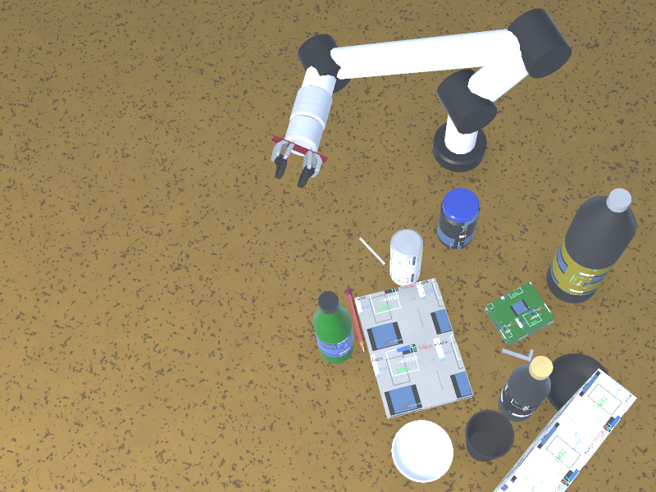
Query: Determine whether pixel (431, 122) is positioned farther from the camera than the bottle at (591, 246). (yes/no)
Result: Yes
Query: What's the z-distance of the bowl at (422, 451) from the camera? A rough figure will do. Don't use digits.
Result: One hundred twenty-nine centimetres
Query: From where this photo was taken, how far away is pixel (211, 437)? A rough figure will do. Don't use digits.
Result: One hundred thirty-two centimetres
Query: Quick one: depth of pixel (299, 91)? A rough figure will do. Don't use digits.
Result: One hundred forty-two centimetres
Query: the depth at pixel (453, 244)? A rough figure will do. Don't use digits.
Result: One hundred forty-one centimetres
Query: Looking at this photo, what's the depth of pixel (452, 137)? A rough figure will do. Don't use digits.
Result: One hundred forty-three centimetres
